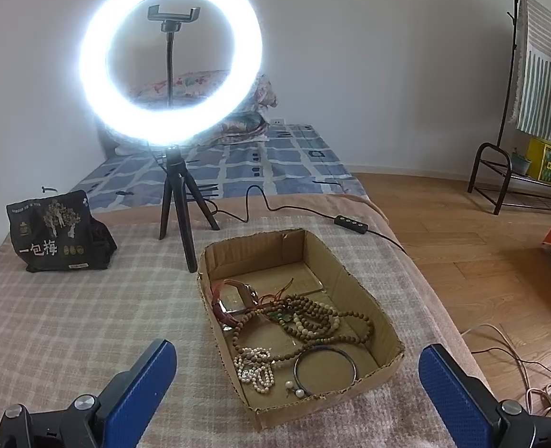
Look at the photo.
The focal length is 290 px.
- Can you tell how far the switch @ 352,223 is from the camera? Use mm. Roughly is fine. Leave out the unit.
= 567
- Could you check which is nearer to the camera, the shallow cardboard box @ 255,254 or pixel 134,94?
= shallow cardboard box @ 255,254
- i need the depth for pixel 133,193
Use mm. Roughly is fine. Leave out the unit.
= 773
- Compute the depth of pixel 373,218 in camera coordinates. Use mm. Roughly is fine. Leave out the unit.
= 627
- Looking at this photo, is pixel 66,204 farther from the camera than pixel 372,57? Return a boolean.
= False
